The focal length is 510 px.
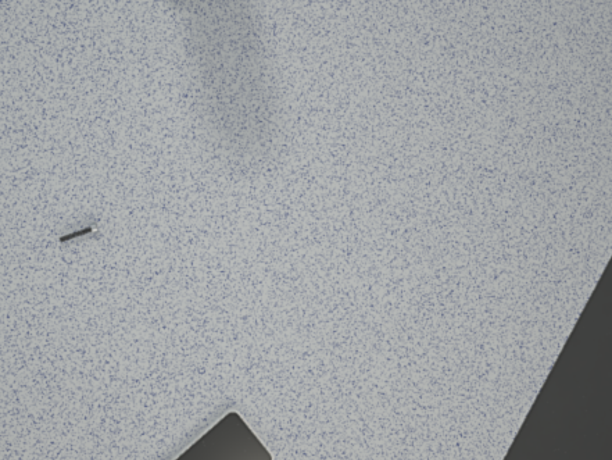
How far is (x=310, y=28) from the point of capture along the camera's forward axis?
0.540 meters

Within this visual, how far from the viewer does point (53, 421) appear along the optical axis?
46.4cm

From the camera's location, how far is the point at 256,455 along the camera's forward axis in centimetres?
51.2

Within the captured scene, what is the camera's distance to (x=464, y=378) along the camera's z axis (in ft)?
1.919

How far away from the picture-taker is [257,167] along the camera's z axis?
523 millimetres
